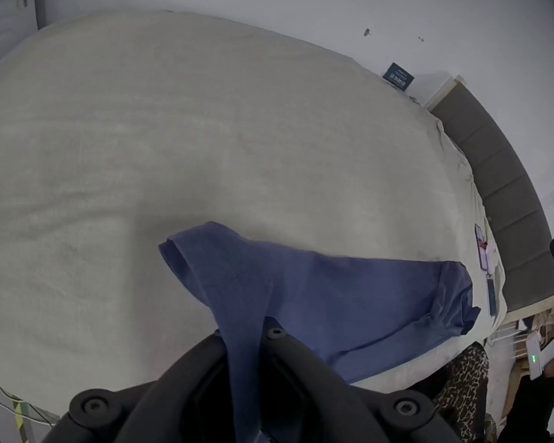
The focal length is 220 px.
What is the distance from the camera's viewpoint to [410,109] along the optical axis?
796 millimetres

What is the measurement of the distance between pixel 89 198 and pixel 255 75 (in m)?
0.411

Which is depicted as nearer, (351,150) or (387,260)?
(387,260)

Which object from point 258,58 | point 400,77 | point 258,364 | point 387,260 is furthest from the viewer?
point 400,77

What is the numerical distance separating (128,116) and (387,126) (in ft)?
2.091

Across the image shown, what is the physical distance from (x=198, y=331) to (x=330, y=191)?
271 mm

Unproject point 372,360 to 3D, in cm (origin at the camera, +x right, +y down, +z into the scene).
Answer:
(13.8, 19.0, 24.4)

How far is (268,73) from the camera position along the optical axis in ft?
1.430

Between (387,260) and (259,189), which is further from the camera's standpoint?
(387,260)

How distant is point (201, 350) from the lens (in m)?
0.073

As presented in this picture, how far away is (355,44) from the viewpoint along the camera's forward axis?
30.73 inches

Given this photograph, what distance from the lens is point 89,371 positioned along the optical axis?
12.5cm

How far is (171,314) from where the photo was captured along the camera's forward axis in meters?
0.188

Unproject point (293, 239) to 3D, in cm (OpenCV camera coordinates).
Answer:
(2.1, 2.3, 27.8)

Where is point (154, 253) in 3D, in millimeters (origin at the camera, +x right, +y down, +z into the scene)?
(-130, 34, 204)

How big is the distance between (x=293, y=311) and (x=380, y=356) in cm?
16.3

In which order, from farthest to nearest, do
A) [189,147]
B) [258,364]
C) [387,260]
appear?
[387,260] → [189,147] → [258,364]

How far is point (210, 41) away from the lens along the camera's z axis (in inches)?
17.29

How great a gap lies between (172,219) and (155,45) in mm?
483

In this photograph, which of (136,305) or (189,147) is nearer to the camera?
(136,305)

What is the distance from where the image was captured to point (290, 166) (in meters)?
0.326

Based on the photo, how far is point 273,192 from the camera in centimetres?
29.5

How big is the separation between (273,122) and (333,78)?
39.5cm
